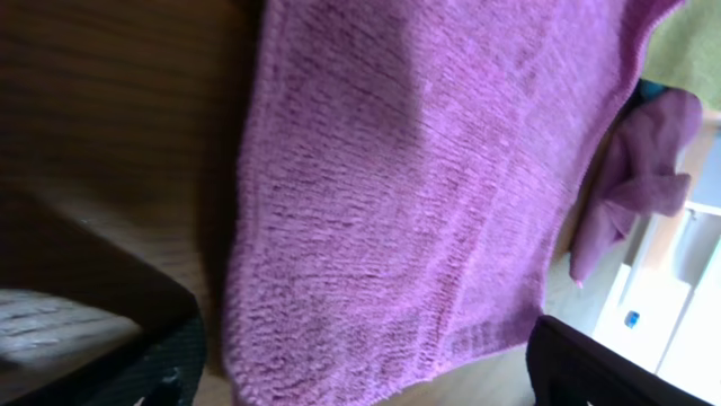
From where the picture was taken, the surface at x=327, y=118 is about 0.106 meters away.
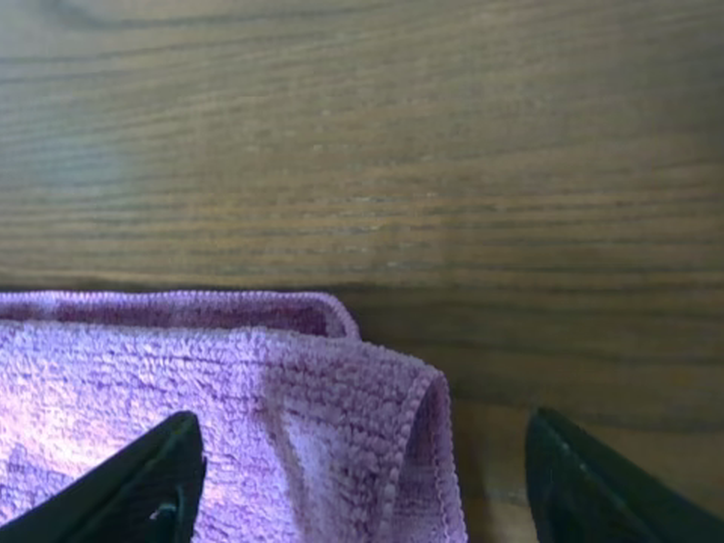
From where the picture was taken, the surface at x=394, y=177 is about 0.165 meters away.
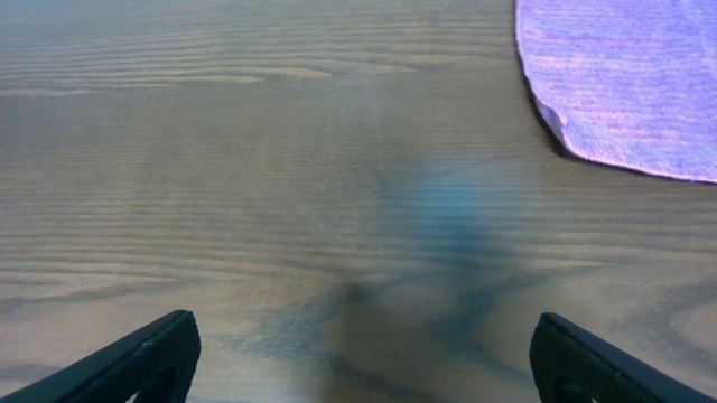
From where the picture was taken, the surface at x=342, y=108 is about 0.293 meters away.
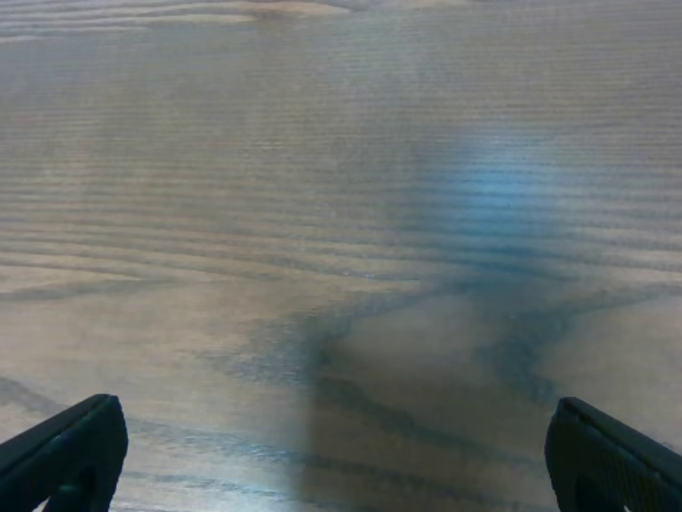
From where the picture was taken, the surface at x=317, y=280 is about 0.212 meters away.
